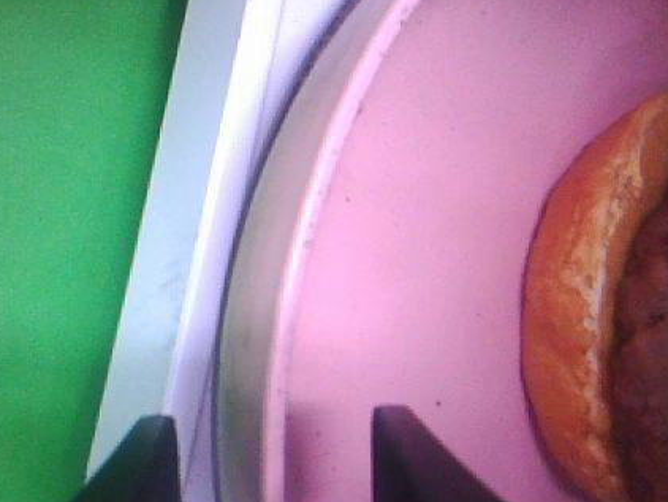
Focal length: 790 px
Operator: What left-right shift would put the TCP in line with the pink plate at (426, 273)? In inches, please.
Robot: 1.5 in right
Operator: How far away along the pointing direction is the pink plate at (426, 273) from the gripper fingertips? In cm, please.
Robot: 7.3 cm
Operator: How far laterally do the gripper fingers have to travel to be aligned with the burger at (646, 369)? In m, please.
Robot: 0.089 m right
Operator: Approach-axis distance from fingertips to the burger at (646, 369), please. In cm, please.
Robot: 6.1 cm
